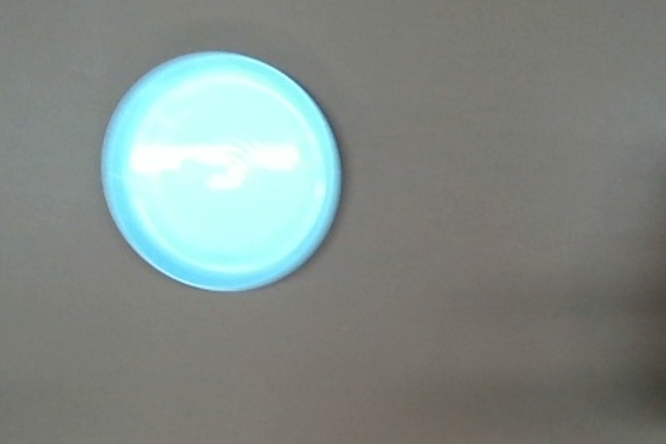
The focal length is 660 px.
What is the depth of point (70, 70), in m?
0.530
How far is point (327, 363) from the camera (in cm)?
56.9
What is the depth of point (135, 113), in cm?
52.5
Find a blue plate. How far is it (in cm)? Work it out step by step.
Pixel: (223, 174)
Endpoints: (221, 53), (221, 290)
Size in pixels = 290 - 53 = 237 px
True size ≈ 18.8 cm
Depth = focal length * true size / size in pixels = 660 * 18.8 / 237 = 52.4 cm
